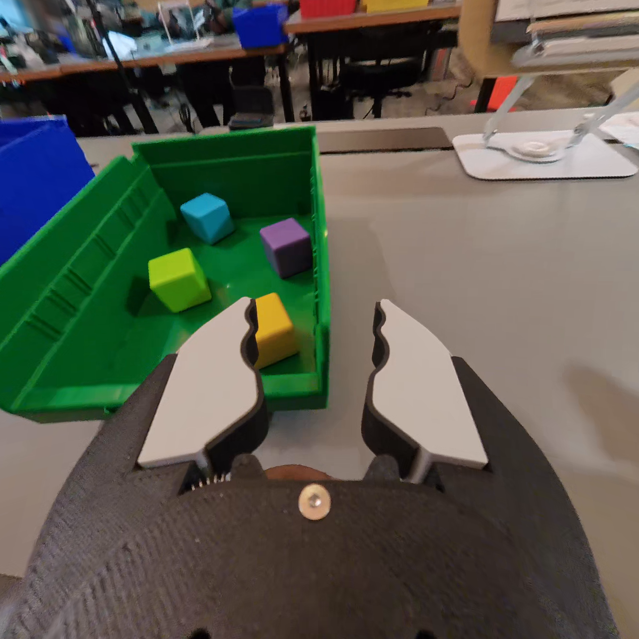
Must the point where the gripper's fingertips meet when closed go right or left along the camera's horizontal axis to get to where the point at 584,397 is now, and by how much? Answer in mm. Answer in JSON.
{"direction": "right", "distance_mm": 198}

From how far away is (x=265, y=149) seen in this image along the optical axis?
1.010 feet

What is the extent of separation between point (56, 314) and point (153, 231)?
153 mm

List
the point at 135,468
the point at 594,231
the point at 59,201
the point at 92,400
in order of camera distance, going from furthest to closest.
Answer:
the point at 59,201
the point at 594,231
the point at 92,400
the point at 135,468

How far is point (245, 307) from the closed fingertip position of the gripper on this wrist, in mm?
42

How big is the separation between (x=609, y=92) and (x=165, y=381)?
169.41 inches

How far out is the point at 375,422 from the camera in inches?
2.78

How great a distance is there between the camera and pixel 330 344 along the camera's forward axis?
0.243 metres

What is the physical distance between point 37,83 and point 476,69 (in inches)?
96.48

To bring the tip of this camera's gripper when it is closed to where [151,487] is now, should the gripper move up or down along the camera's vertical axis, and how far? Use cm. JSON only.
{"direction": "down", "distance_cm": 4.4}

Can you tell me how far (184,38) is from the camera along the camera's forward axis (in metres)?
1.517

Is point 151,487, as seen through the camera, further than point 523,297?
No

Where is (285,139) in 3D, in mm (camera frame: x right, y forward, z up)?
(-38, 298, 200)

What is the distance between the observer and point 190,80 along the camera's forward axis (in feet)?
4.844

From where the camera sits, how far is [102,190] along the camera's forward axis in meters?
0.258

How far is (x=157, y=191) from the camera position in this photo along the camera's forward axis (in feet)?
1.100

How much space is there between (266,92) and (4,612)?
0.664 meters

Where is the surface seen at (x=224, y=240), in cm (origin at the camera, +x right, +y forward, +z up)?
(-12.3, 34.9, 10.3)

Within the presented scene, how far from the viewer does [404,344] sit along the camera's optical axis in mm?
94

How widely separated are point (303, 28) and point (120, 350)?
1.700m

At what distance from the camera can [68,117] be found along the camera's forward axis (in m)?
1.780

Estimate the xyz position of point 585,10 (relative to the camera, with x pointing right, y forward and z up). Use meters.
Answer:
(0.261, 0.263, 0.303)

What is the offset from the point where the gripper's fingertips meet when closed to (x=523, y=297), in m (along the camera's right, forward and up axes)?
(0.199, 0.116, 0.012)

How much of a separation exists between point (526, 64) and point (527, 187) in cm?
14.2

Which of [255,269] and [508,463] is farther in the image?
[255,269]

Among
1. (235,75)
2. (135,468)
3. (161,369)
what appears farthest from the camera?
(235,75)
